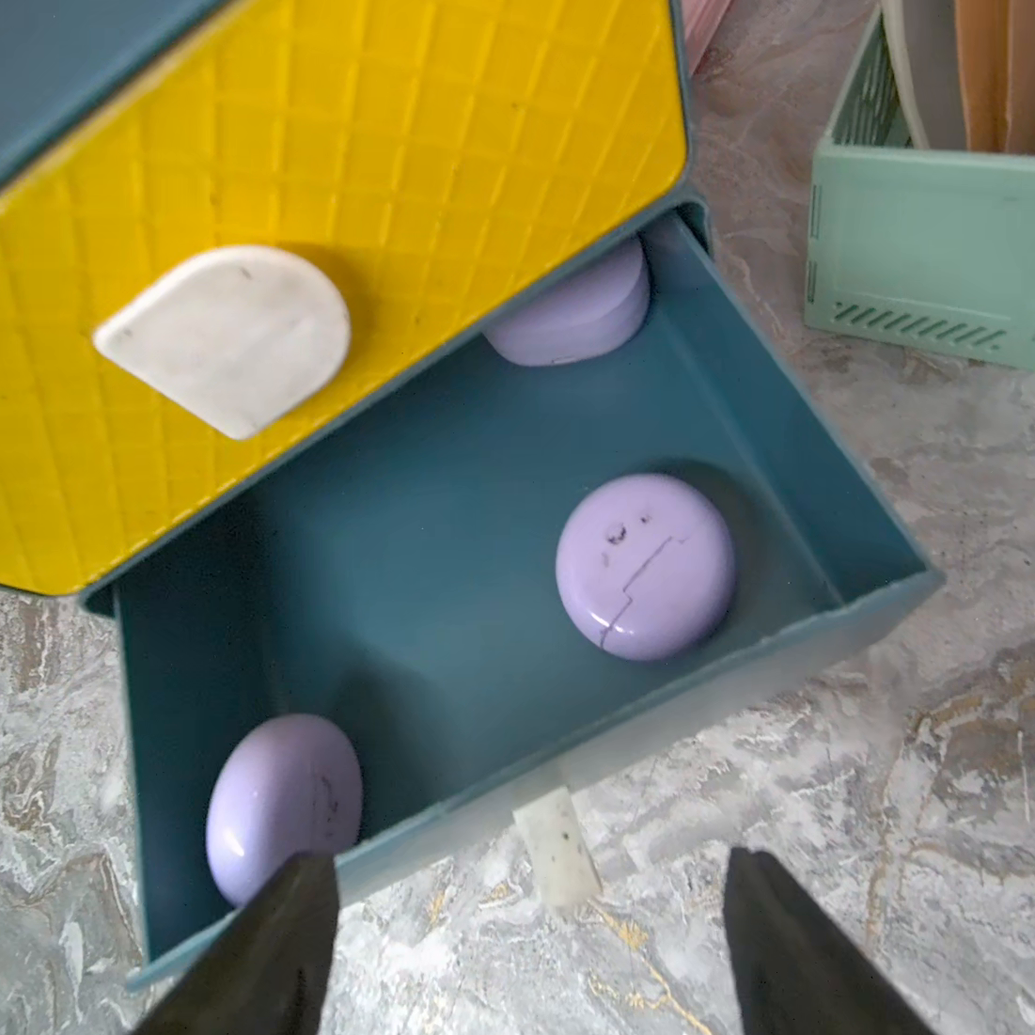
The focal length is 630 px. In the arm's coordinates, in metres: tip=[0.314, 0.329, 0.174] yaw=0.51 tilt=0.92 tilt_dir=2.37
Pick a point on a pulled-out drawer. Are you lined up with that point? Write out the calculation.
Pulled-out drawer: pixel (399, 572)
Where the gripper would land if lowered straight down: (693, 845)
Gap right in the picture ~ -0.078 m
Gap up in the picture ~ 0.079 m
Picture right, in the arm's axes = (cos(yaw), sin(yaw)) = (cos(0.51), sin(0.51)) = (0.873, 0.488)
Picture up, in the arm's axes = (-sin(yaw), cos(yaw)) = (-0.488, 0.873)
Move = gap right * picture right + gap up * picture up = -0.078 * (0.873, 0.488) + 0.079 * (-0.488, 0.873) = (-0.107, 0.031) m
Target = tip + move = (0.314, 0.329) + (-0.107, 0.031) = (0.207, 0.360) m
Length of the move = sqrt((-0.107)**2 + 0.031**2) = 0.111 m
Lined up (within 0.02 m)? 0.111 >= 0.02, so no
